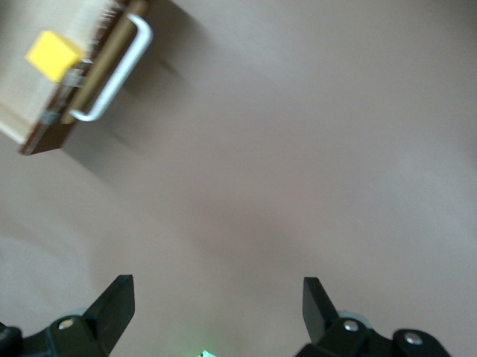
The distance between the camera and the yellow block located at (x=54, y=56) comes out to 15.1 inches.
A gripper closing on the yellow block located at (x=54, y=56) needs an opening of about 2.2 inches.
